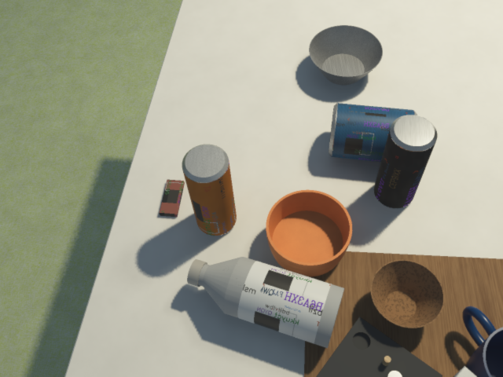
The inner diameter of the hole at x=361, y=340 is 2 centimeters.
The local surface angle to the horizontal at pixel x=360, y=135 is 45 deg.
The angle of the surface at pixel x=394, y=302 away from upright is 90 deg.
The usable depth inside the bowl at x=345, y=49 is 4 centimeters.
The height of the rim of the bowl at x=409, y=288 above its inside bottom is 4 centimeters.
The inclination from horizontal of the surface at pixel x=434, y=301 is 63 deg.
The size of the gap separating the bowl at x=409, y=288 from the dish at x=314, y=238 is 4 centimeters.
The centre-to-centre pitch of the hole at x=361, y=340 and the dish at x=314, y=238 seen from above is 14 centimeters.
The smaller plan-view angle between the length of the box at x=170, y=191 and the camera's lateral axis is 83 deg.
